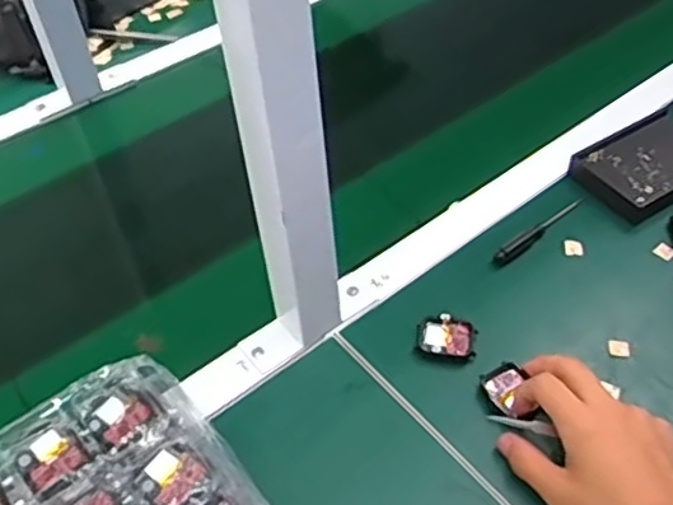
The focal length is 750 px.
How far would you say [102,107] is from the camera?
0.903 metres

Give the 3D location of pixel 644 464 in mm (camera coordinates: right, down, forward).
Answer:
(199, 137, 483)

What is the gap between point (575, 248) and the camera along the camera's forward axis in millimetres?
676

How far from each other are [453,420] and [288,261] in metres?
0.174

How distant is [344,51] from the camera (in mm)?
1577

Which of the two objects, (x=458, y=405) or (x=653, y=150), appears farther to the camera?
(x=653, y=150)

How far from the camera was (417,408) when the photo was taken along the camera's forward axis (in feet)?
1.896

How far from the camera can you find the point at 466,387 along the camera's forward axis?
0.586m

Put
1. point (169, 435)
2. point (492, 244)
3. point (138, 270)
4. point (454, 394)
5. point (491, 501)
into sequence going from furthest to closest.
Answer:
point (138, 270) > point (492, 244) > point (454, 394) > point (491, 501) > point (169, 435)

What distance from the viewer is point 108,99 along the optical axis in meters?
0.903

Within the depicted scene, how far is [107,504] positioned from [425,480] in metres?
0.217

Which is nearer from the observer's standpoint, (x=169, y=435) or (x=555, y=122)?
(x=169, y=435)

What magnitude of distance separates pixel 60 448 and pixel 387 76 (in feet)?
4.225

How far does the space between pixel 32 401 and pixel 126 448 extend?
190 mm

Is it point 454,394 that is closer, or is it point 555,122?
point 454,394

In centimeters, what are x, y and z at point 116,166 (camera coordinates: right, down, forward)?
(-28.0, -11.1, 95.8)

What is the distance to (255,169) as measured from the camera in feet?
1.640

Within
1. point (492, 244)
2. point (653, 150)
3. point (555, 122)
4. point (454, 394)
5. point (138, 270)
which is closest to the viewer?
point (454, 394)

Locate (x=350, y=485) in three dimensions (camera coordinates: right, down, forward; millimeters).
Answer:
(10, 165, 538)

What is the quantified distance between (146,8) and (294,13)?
0.692 m

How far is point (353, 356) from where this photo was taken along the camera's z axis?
2.003 ft

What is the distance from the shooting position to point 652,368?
0.591 meters

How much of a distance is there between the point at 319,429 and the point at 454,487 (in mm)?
107
